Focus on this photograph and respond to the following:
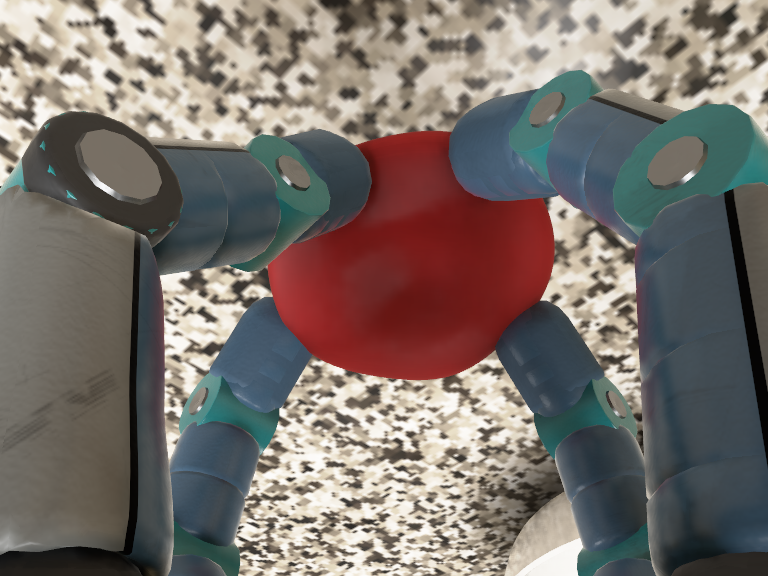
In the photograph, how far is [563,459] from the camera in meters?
0.128

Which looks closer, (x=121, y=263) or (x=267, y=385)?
(x=121, y=263)

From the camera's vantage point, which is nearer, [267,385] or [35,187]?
[35,187]

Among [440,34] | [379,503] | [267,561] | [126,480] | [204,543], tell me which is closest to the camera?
[126,480]

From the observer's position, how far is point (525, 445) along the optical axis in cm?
33.1

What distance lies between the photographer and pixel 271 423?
13.4 cm

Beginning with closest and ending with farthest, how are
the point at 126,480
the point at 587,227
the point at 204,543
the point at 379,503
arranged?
the point at 126,480, the point at 204,543, the point at 587,227, the point at 379,503

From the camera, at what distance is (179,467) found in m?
0.123

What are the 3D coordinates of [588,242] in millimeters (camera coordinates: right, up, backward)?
(72, 16, -253)

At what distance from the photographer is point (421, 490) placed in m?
0.356

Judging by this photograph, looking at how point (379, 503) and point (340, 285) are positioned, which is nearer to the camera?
point (340, 285)

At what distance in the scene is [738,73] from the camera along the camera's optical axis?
21.1cm

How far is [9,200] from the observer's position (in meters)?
0.065

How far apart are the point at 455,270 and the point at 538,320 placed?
20 mm

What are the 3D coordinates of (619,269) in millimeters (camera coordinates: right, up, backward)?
(85, 7, -261)

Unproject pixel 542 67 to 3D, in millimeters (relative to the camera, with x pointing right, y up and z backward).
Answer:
(46, 65, -211)

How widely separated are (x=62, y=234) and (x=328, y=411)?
0.262 metres

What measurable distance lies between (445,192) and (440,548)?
0.319 meters

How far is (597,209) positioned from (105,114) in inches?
7.25

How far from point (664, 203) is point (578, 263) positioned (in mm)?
196

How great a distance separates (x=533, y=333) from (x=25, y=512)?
100 mm

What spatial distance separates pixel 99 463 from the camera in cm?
5.0

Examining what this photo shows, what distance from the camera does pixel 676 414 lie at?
0.054m
